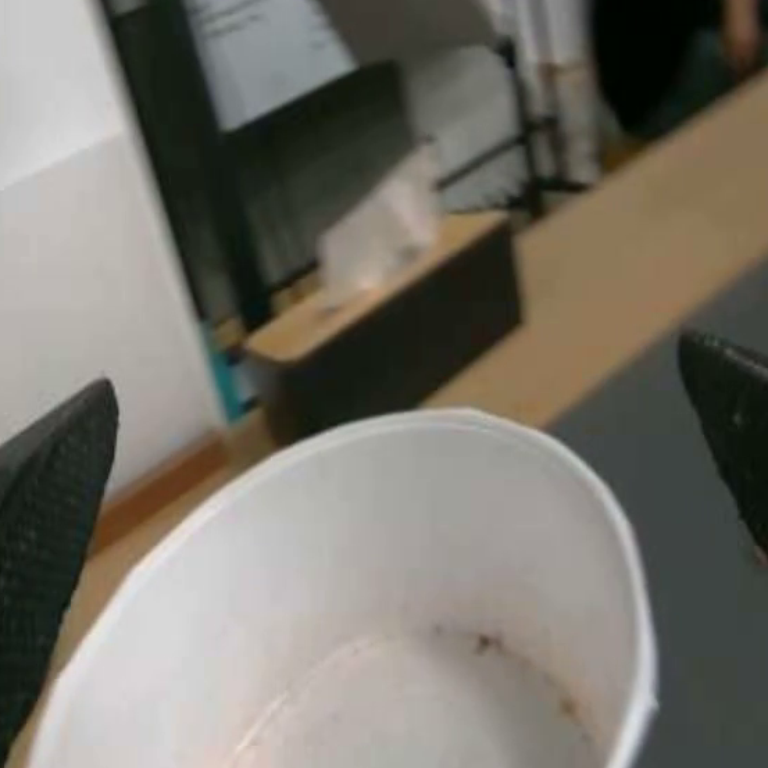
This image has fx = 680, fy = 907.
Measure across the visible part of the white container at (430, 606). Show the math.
True size ≈ 22.5 cm
Edge pixels: (94, 629), (644, 592)
Size in the image = √((644 - 94)² + (629 - 592)²) = 551 px
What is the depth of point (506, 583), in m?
0.31
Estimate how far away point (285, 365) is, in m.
0.48
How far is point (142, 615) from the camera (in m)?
0.31
